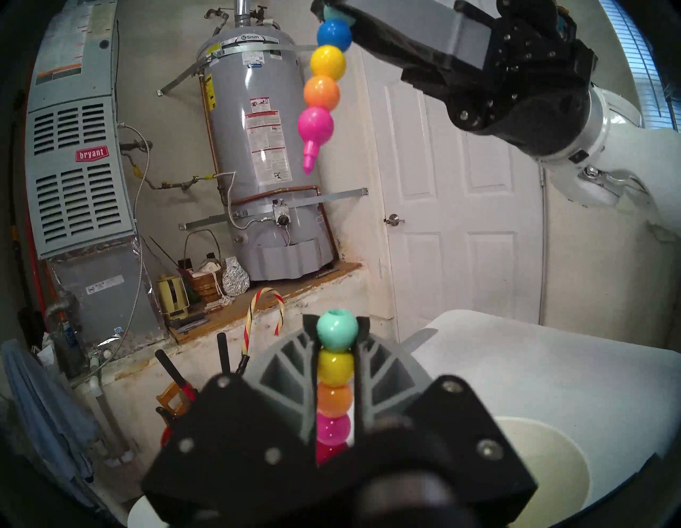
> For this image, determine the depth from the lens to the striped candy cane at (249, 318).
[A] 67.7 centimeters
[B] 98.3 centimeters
[B] 98.3 centimeters
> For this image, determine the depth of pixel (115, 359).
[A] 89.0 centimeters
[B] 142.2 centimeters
[A] 89.0 centimeters
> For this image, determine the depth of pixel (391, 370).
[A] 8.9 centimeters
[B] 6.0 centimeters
[A] 8.9 centimeters
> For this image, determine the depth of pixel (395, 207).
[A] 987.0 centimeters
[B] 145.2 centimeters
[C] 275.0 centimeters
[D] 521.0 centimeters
[B] 145.2 centimeters
